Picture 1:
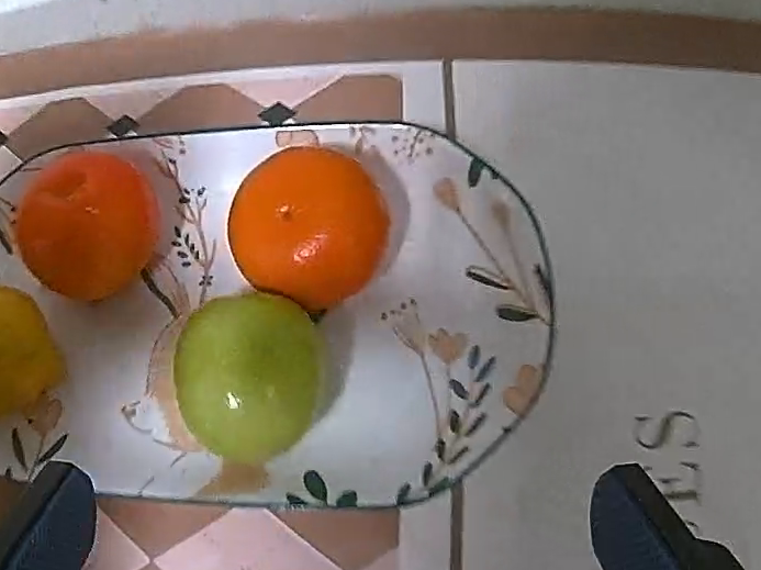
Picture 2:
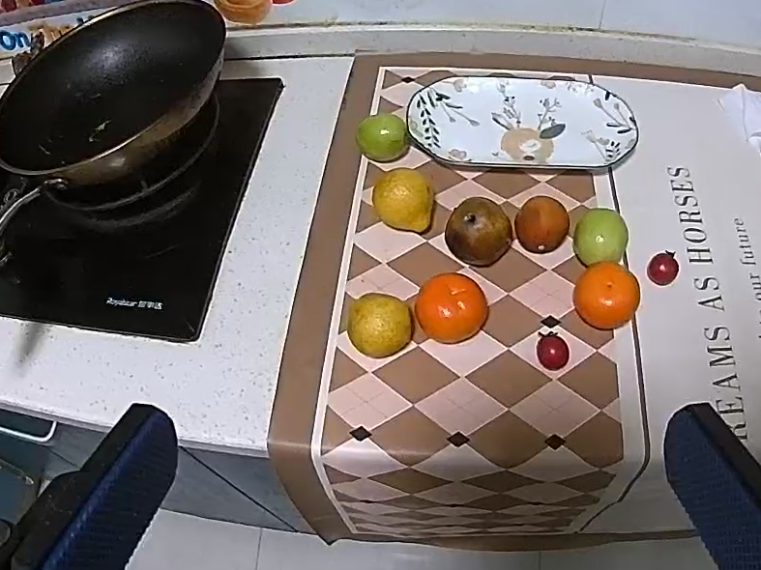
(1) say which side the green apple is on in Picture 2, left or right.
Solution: right
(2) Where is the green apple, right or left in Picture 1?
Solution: left
